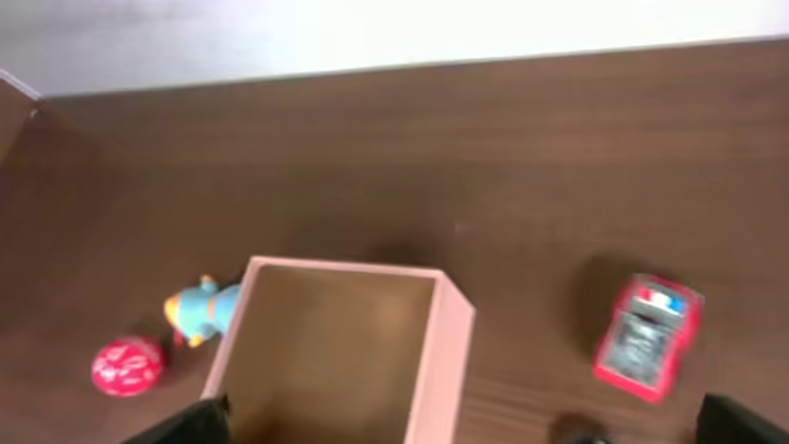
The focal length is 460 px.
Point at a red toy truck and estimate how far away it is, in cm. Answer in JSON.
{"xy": [646, 342], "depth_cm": 32.6}
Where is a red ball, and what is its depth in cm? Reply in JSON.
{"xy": [128, 365], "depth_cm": 47.2}
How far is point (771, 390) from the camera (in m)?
0.348
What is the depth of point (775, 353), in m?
0.357
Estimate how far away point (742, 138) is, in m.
0.430
